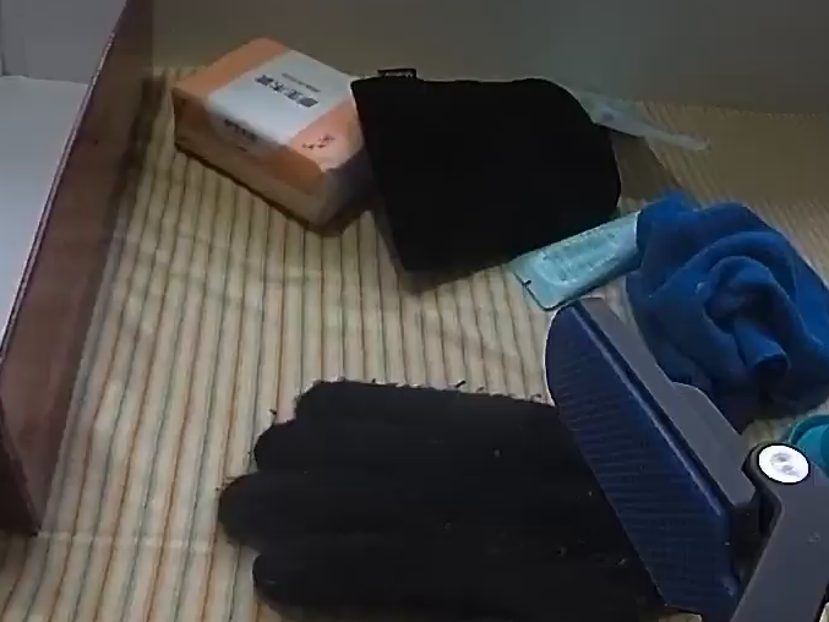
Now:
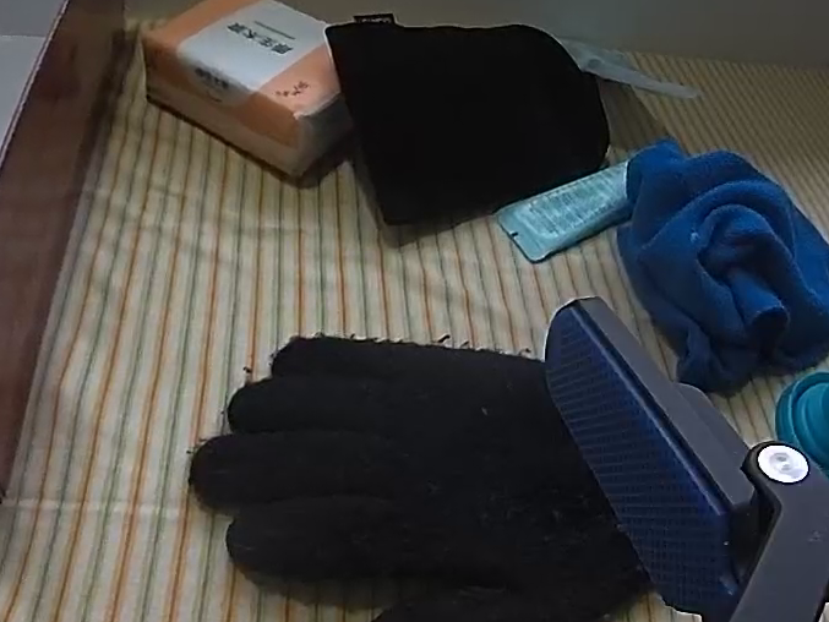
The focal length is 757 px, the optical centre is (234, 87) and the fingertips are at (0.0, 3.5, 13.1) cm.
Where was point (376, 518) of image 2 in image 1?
[395, 553]
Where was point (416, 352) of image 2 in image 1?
[433, 396]
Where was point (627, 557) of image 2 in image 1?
[631, 588]
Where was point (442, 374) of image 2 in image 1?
[458, 417]
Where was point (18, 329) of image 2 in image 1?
[52, 370]
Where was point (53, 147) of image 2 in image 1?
[83, 192]
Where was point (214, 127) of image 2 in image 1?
[241, 176]
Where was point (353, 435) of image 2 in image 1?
[373, 475]
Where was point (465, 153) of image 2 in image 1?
[482, 205]
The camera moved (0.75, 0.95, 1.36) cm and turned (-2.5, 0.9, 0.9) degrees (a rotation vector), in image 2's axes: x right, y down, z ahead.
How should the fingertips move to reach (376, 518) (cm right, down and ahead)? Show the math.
Same point in image 1: (395, 553)
Lens distortion: too large to triangulate
Depth ≈ 20.4 cm
Right of the camera ≈ 4.4 cm
Down from the camera ≈ 13.4 cm
From the fingertips = (right, down, depth) − fingertips = (4.4, 13.4, 20.4) − (0.0, 3.5, 13.1) = (4.4, 9.9, 7.3) cm
Between the fingers? no
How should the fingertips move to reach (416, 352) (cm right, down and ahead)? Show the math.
Same point in image 1: (433, 396)
Lens distortion: too large to triangulate
Depth ≈ 25.9 cm
Right of the camera ≈ 6.7 cm
Down from the camera ≈ 9.7 cm
From the fingertips = (right, down, depth) − fingertips = (6.7, 9.7, 25.9) − (0.0, 3.5, 13.1) = (6.7, 6.2, 12.8) cm
Between the fingers? no
